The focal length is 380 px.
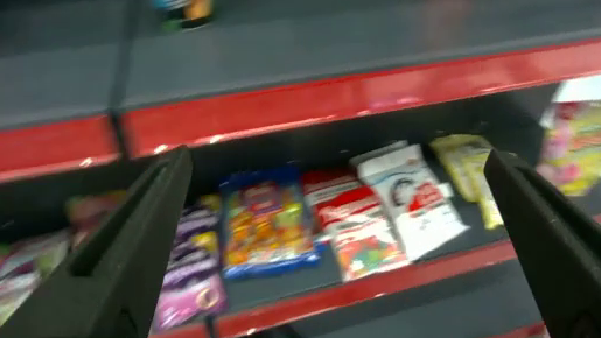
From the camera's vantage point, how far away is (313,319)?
3.296 ft

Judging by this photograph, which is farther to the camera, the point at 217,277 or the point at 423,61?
the point at 217,277

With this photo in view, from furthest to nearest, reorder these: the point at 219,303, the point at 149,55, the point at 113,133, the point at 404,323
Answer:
the point at 404,323 > the point at 219,303 > the point at 149,55 > the point at 113,133

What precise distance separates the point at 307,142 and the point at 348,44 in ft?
1.364

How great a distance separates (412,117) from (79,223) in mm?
720

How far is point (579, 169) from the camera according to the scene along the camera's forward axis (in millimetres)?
736

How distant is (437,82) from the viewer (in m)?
0.385

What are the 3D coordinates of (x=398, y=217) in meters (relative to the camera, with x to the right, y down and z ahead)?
(0.186, 0.093, 0.711)

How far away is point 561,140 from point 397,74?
1.726ft

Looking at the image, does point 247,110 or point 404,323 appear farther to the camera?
point 404,323

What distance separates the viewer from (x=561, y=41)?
0.400 metres

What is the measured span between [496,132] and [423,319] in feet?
1.722

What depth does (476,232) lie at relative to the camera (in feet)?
2.354

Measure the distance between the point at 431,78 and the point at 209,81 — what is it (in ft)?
0.719

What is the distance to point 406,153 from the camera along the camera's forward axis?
2.617 ft

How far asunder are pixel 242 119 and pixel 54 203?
2.021 feet

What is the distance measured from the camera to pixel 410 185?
74.5cm

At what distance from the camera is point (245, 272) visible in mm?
654

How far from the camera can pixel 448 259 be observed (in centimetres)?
68.7

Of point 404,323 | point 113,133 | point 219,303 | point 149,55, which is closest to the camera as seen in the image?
point 113,133

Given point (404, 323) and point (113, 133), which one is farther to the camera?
point (404, 323)

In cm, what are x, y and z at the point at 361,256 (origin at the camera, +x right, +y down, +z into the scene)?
(10.9, 15.9, 67.2)

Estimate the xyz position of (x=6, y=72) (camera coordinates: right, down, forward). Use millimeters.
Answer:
(-306, -100, 403)
